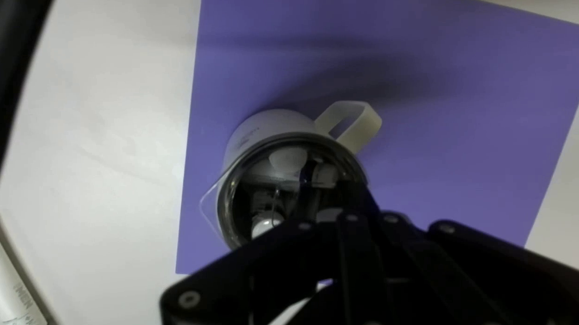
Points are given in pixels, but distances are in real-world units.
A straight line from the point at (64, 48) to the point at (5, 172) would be 10.4 cm long.
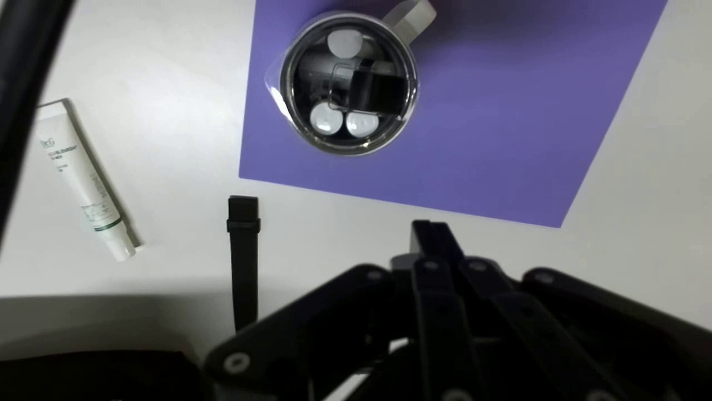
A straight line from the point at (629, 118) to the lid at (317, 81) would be 30.6 cm long.
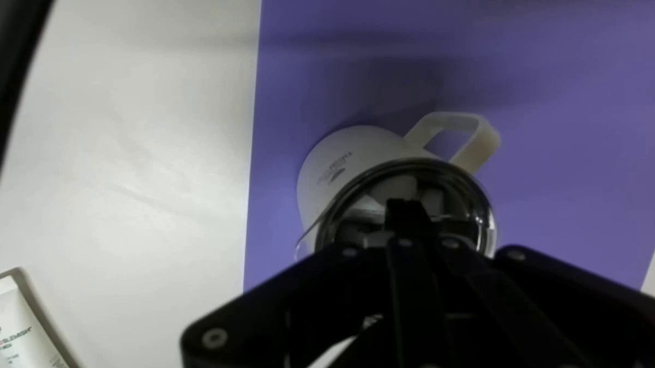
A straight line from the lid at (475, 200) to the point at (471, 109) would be 11.3 cm long.
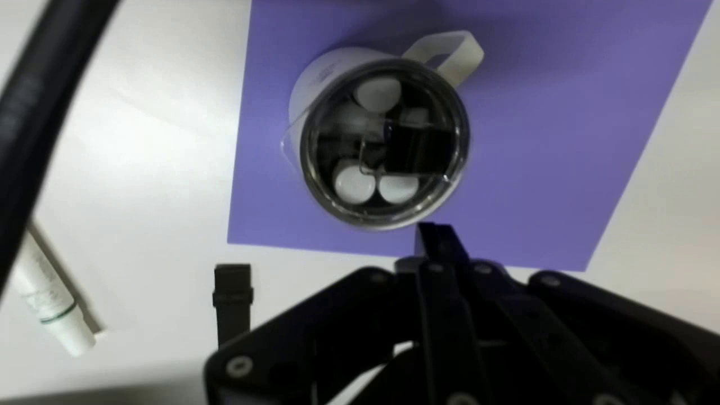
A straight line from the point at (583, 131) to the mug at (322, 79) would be 23.7 cm long.
